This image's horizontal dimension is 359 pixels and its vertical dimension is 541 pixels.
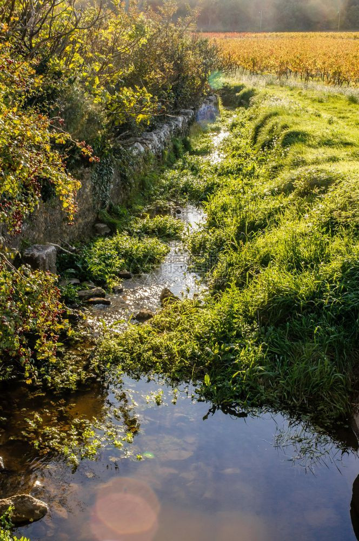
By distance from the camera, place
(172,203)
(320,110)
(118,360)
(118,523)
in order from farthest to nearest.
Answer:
(320,110)
(172,203)
(118,360)
(118,523)

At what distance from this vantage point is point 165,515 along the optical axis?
385 centimetres

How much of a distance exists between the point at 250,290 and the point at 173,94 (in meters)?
11.1

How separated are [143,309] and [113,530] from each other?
3.58 meters

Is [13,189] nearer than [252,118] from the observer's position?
Yes

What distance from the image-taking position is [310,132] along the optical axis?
12.5 m

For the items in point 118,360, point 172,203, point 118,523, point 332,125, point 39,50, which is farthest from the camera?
point 332,125

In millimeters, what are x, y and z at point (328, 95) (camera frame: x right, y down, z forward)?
(6072, -7105, 19750)

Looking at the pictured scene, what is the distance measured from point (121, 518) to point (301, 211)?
19.8 feet

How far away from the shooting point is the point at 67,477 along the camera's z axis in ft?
13.5

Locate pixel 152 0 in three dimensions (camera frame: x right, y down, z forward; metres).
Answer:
(-2.35, -23.69, 42.66)

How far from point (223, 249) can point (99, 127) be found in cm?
317

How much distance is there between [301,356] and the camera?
551cm

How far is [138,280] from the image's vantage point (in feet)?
25.7

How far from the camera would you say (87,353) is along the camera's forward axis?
5.85m

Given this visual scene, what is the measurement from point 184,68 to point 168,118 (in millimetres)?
2677

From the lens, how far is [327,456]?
15.3ft

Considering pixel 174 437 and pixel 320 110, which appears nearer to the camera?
pixel 174 437

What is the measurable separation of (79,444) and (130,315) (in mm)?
2562

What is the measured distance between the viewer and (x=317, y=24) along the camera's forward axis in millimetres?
71500

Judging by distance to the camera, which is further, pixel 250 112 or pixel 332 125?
pixel 250 112

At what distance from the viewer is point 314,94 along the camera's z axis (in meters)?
20.3

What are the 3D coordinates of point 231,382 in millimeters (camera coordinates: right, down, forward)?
(586, 1253, 5457)
